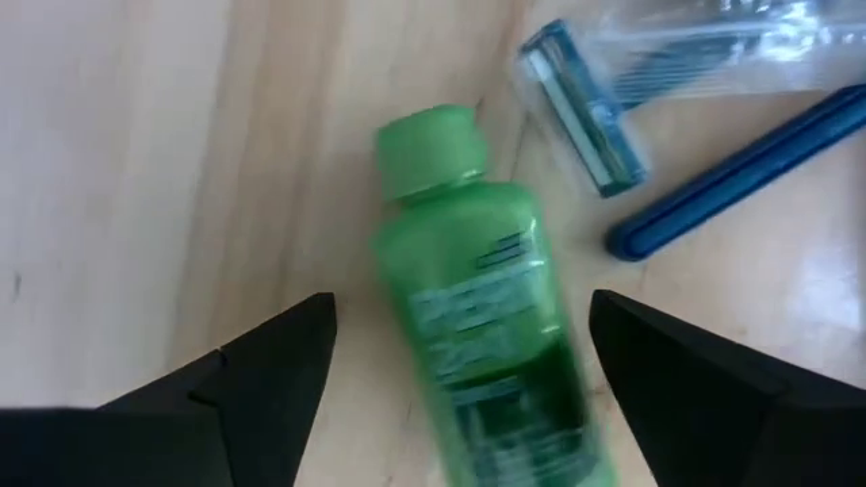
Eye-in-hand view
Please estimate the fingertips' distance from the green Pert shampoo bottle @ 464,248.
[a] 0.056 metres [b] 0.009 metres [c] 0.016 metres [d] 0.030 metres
d
